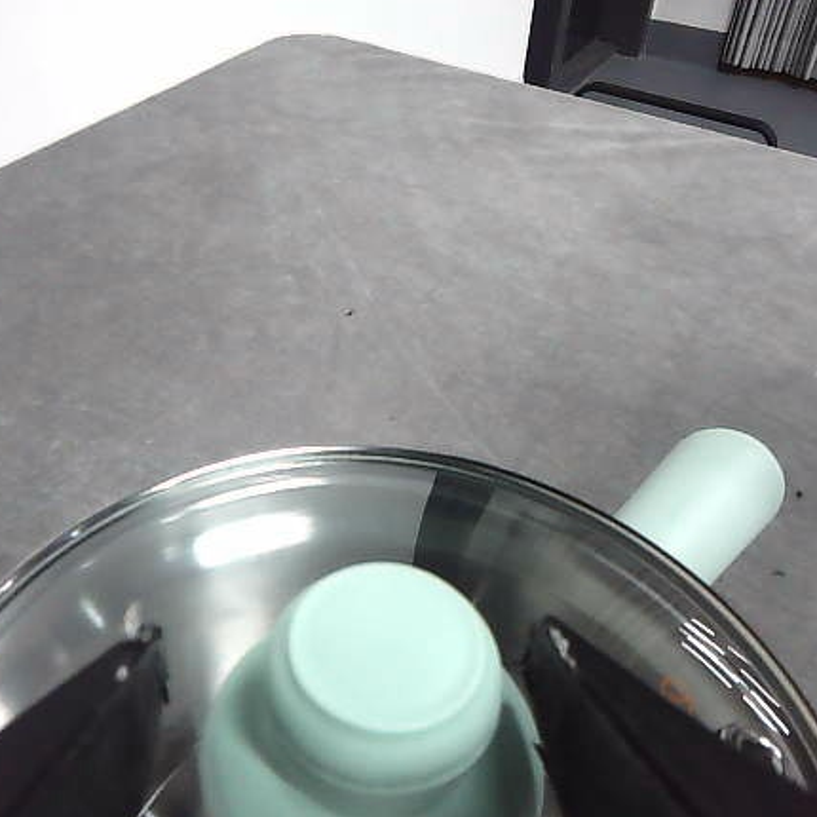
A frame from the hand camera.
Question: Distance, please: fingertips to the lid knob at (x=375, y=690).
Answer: 0.019 meters

